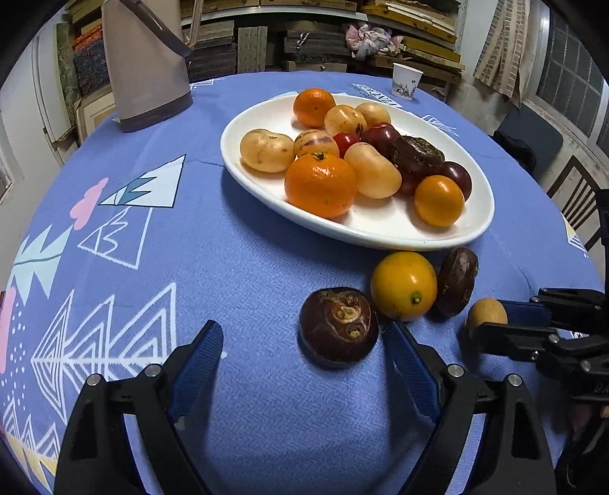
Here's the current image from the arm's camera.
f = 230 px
1. How far back from the lens is the white plate seen at [381, 236]? I need it in millimeters.
About 113 millimeters.
2. The paper cup seen at [406, 80] is how far from the camera? I need it in millimeters.
About 373 millimeters.
3. Would the point at [258, 349] be farther from the viewpoint than the point at [275, 163]?
No.
4. What's nearer the camera in this picture, the point at [450, 208] or the yellow-orange fruit seen at [404, 286]?
The yellow-orange fruit seen at [404, 286].
5. Which has the larger distance to the camera, the point at [357, 326] or the point at [469, 105]?
The point at [469, 105].
6. Say which is nearer to the lens: the dark brown round fruit seen at [339, 328] or the point at [182, 227].
The dark brown round fruit seen at [339, 328].
7. Measure the dark brown round fruit seen at [339, 328] to the point at [450, 208], straight line. I need it in millimeters.
About 113 millimeters.
